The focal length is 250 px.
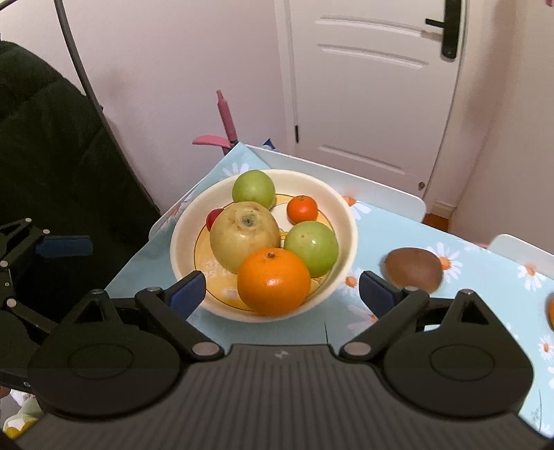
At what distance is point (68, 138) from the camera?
36.5 centimetres

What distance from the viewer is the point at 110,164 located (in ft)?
1.503

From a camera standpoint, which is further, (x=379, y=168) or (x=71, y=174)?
(x=379, y=168)

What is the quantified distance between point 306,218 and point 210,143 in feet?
1.173

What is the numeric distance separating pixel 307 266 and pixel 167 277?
166 mm

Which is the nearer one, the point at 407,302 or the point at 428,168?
the point at 407,302

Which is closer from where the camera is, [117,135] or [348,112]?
[117,135]

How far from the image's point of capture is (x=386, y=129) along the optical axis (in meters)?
1.108

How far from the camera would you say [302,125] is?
4.456ft

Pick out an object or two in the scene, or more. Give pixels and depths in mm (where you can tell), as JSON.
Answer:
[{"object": "orange fruit", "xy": [551, 313]}, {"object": "bowl", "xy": [346, 222], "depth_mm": 275}, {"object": "table", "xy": [467, 277], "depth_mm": 237}, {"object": "yellow-green apple", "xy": [244, 235], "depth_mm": 232}, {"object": "red cherry tomato", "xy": [212, 217]}]

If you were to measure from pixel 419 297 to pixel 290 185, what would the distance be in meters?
0.264

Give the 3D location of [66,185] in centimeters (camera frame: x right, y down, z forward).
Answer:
(-42.0, -5.2, 37.7)

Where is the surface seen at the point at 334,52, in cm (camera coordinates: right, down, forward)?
(24.2, -71.3, 97.5)

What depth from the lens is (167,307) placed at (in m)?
0.075

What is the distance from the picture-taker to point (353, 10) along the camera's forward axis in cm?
78.9

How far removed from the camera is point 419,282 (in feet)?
0.727

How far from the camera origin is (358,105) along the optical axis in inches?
43.39

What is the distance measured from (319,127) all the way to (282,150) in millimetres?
275
